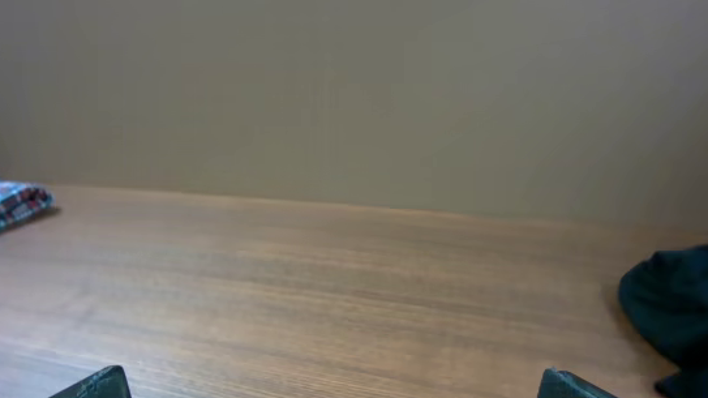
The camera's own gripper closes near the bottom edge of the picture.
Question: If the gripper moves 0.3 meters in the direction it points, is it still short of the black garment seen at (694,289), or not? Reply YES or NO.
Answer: NO

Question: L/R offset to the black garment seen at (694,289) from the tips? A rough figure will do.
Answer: The sideways correction needed to align the end effector with the black garment seen at (694,289) is 11 inches to the right.

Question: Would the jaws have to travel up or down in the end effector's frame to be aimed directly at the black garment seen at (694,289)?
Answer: To aim directly at the black garment seen at (694,289), the end effector must shift, in its own frame, down.

